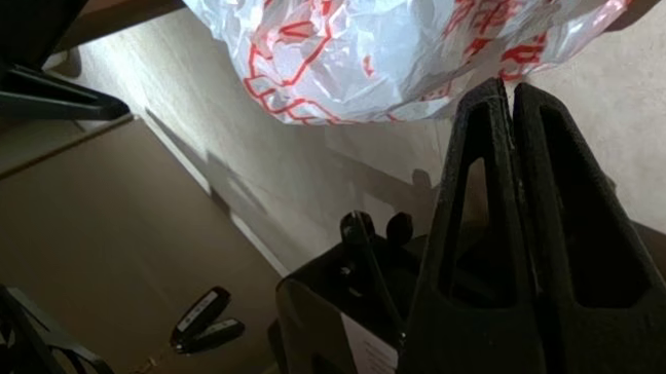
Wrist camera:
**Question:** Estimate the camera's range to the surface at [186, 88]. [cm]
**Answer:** approximately 136.9 centimetres

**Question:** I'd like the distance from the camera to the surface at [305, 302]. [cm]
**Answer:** approximately 60.7 centimetres

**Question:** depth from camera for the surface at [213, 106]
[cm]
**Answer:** approximately 129.7 centimetres

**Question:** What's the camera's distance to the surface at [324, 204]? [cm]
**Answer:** approximately 111.7 centimetres

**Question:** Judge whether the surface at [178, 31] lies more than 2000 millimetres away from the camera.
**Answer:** no

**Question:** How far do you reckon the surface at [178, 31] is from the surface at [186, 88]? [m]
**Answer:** approximately 0.139 metres

